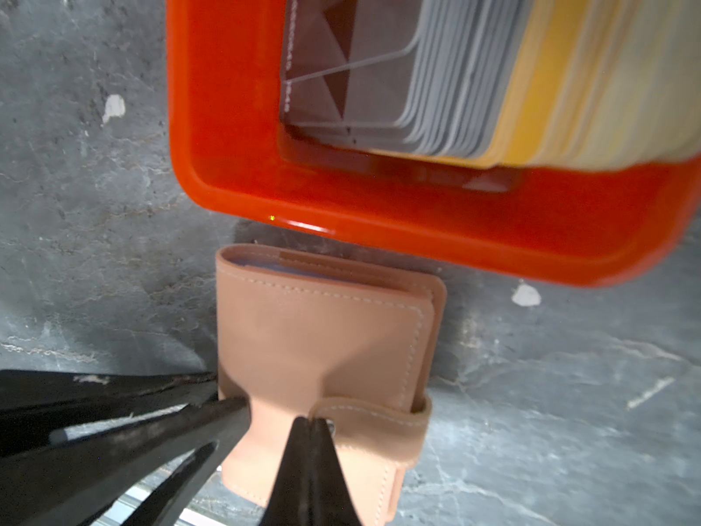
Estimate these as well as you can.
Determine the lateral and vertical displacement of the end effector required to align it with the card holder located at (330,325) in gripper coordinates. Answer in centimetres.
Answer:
Right by 0.7 cm / up by 3.0 cm.
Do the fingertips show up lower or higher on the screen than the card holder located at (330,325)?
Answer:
Lower.
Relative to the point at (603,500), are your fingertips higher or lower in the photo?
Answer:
Higher.
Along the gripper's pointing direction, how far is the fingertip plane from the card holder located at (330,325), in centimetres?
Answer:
Roughly 1.2 cm.
